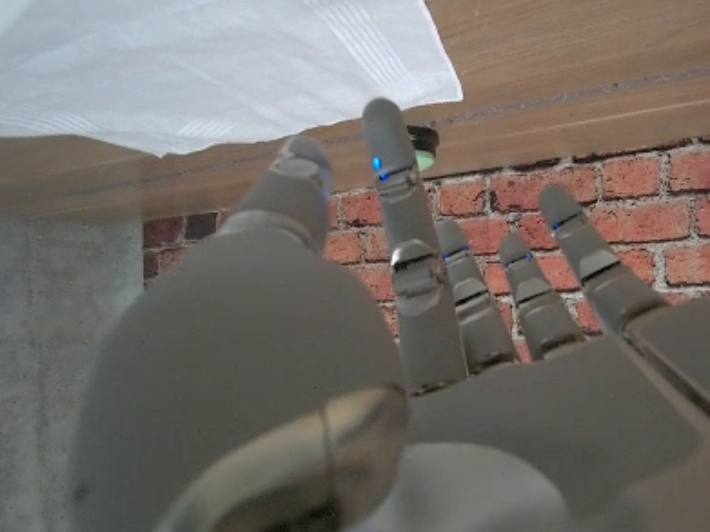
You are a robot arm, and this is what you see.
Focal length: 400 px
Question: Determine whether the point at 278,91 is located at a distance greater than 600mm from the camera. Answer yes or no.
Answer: no

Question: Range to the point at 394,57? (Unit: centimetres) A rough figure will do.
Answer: approx. 32cm

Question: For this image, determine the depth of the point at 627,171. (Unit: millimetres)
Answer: approx. 597mm

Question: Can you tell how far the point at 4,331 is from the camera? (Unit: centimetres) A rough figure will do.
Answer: approx. 91cm

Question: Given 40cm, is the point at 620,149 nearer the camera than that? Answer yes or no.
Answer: no

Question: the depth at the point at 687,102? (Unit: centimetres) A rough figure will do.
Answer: approx. 41cm

